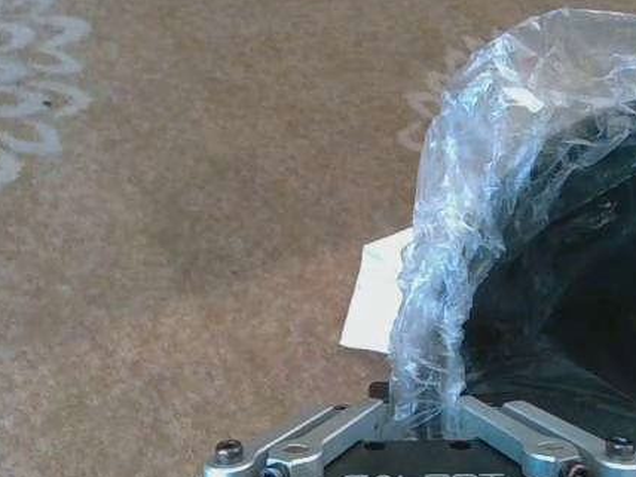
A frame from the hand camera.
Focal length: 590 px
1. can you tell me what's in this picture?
a robot gripper is at the edge of a dark bin lined with clear plastic, with a pale scrap beside it on a brown carpet with light patterns.
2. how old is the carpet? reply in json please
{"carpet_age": null, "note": "can't tell from the photo"}
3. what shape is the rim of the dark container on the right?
it's curved, like part of a circle.
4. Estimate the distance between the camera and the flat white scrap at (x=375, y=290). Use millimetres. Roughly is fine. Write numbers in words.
five hundred four millimetres
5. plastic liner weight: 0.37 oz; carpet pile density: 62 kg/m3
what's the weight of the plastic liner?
0.37 oz
